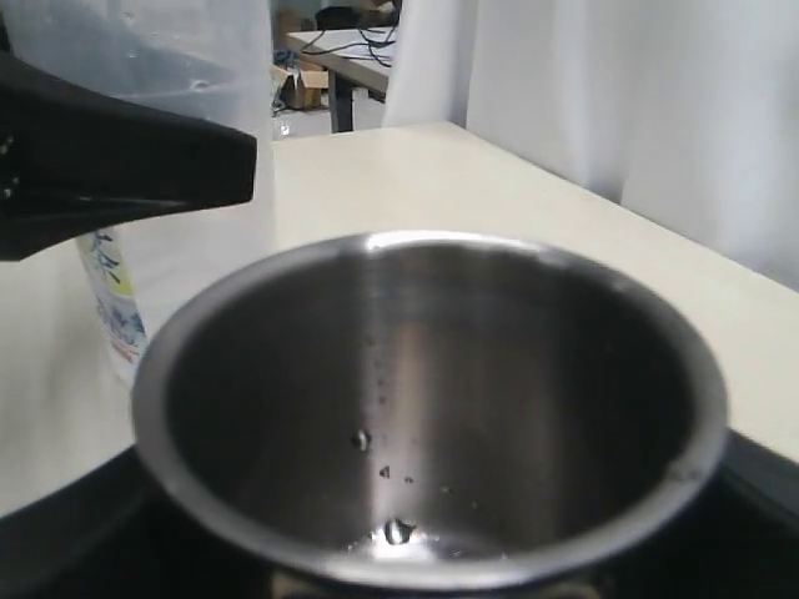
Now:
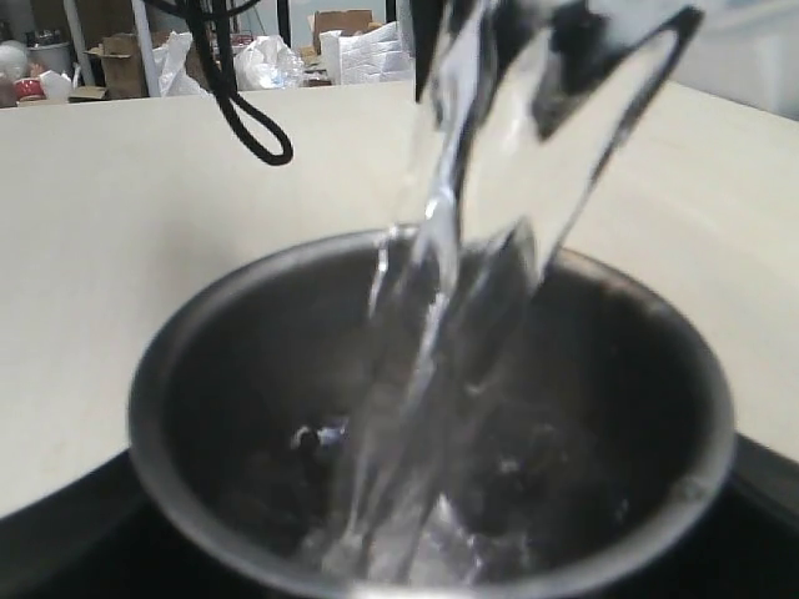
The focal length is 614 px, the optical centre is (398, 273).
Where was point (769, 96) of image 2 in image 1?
[580, 168]
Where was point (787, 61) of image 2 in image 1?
[593, 139]
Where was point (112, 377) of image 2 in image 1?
out of view
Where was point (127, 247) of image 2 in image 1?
out of view
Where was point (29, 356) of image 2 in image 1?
out of view
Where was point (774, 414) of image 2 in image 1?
out of view
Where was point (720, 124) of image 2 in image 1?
[536, 205]
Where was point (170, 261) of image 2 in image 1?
out of view
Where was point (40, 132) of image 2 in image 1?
out of view
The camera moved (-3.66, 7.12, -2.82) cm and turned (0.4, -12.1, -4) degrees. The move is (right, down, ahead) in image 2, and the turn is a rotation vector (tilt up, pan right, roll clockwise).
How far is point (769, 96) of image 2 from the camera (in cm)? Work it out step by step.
Match in image 1: (580, 168)
Lens distortion: small
Without the rotation = (580, 168) rotated by (-0.4, 12.1, 4) degrees = (740, 182)
Parallax in y = 182 - 96 = 86 px
Pixels from centre = 182 - 273 = -91 px
Depth = (focal length * move down - pixels from centre * move ahead) / parallax = (614 * 7.12 - (-91) * (-2.82)) / 86 = (4371.68 - 256.62) / 86 = 4115.06 / 86 = 47.8 cm
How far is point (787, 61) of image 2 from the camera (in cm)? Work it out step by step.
Match in image 1: (593, 139)
Lens distortion: small
Without the rotation = (593, 139) rotated by (-0.4, 12.1, 4) degrees = (758, 151)
Parallax in y = 151 - 61 = 90 px
Pixels from centre = 151 - 273 = -122 px
Depth = (focal length * move down - pixels from centre * move ahead) / parallax = (614 * 7.12 - (-122) * (-2.82)) / 90 = (4371.68 - 344.04) / 90 = 4027.64 / 90 = 44.8 cm
